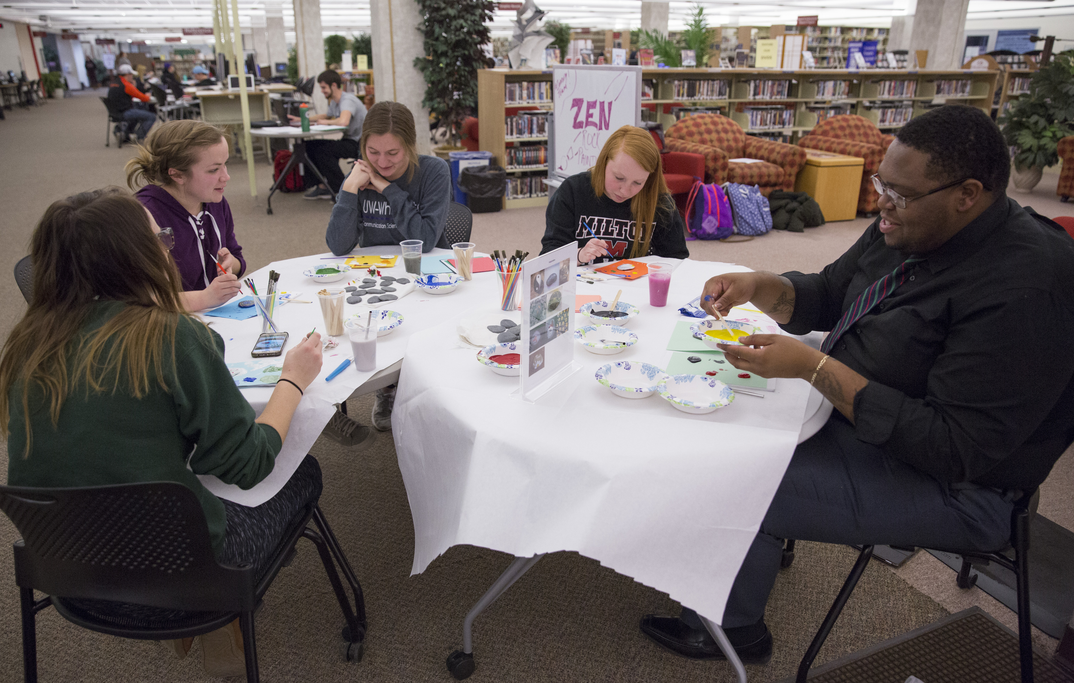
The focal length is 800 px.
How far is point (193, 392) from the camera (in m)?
1.252
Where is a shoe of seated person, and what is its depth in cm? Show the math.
Pixel: (705, 642)
Edges: (641, 630), (771, 648)
Span in pixels = sqrt((771 - 641)^2 + (648 - 630)^2) = 131 px
Actual span: about 28.3 cm
Depth = focal length * actual span / span in pixels = 800 * 28.3 / 131 = 172.8 cm
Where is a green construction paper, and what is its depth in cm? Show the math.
Pixel: (710, 365)
Edges: (671, 358), (768, 382)
Span in pixels = sqrt((768 - 671)^2 + (382 - 358)^2) = 100 px
Actual span: about 20.1 cm
Depth = focal length * actual span / span in pixels = 800 * 20.1 / 100 = 160.8 cm
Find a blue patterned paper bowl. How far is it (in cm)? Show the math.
Pixel: (695, 393)
Edges: (657, 388), (734, 397)
Span in pixels = sqrt((734 - 657)^2 + (397 - 388)^2) = 78 px
Actual span: about 14.2 cm
Depth = focal length * actual span / span in pixels = 800 * 14.2 / 78 = 145.6 cm
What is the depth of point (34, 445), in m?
1.245
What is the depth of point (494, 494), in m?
1.361
